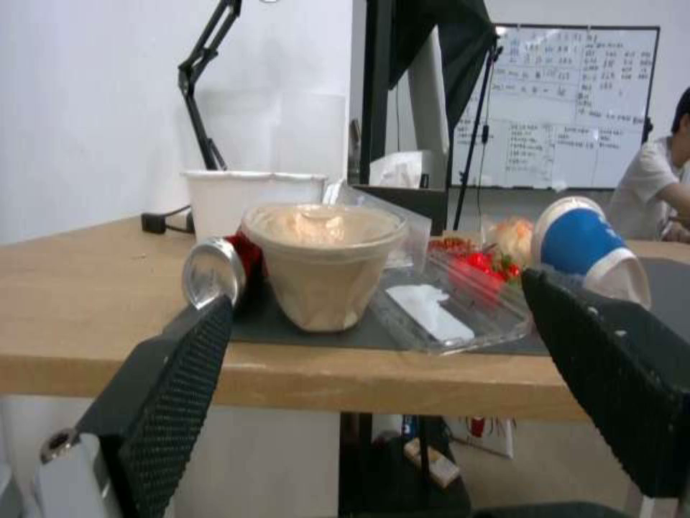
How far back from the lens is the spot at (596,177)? About 2.63 m.
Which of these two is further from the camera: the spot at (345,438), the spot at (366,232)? I think the spot at (345,438).
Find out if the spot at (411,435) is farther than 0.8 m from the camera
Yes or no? yes
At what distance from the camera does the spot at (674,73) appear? The depth is 2.55 m.
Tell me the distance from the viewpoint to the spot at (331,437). Estimated at 0.96 m.
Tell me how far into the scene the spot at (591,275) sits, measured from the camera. The spot at (591,275) sits about 0.33 m away.
